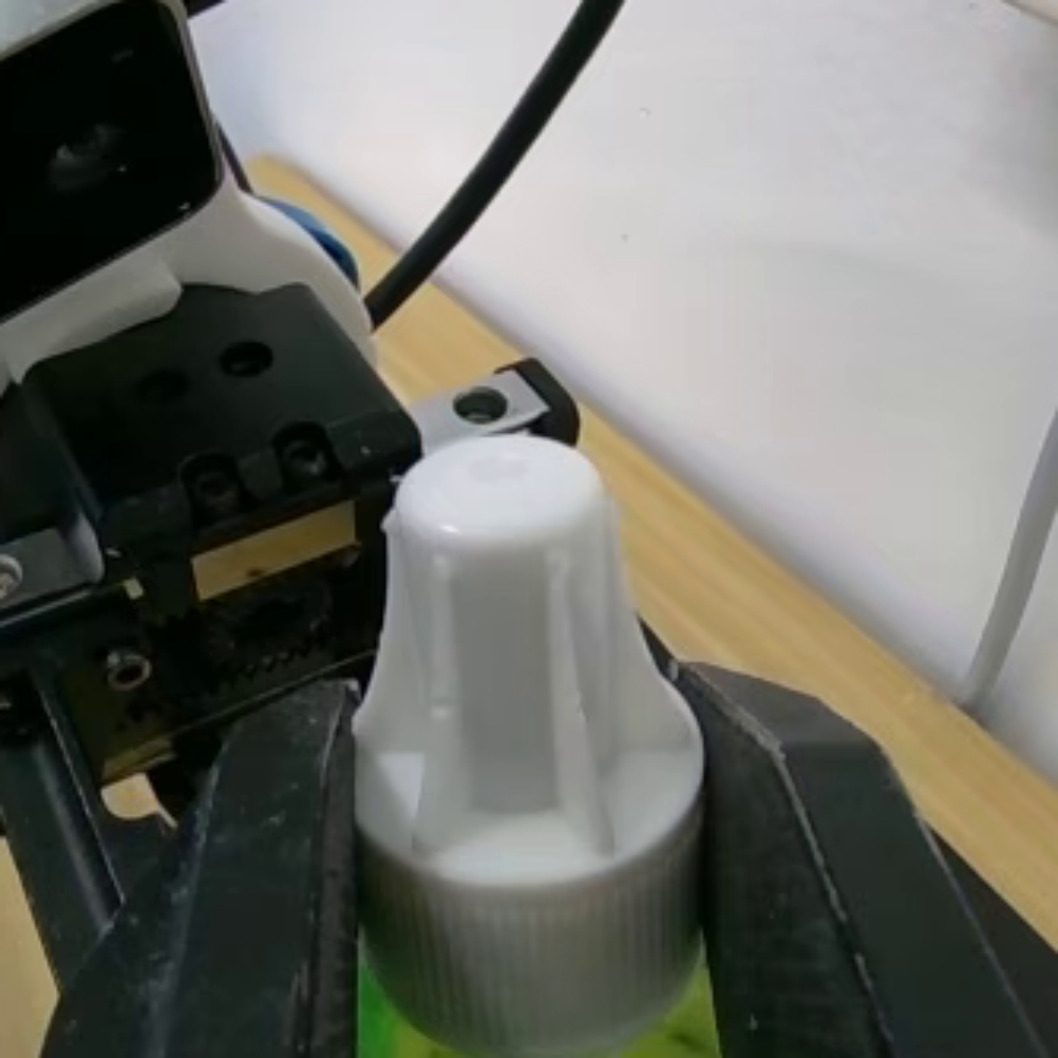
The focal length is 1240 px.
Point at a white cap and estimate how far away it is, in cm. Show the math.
Position in the image: (527, 749)
Edges: (359, 752), (701, 752)
Size in the image = 701 − 359 = 342 px
True size ≈ 2.4 cm
Depth = focal length × true size / size in the image = 1240 × 2.4 / 342 = 8.7 cm
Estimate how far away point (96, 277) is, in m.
0.12
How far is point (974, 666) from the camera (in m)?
0.33
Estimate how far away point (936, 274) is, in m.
0.28
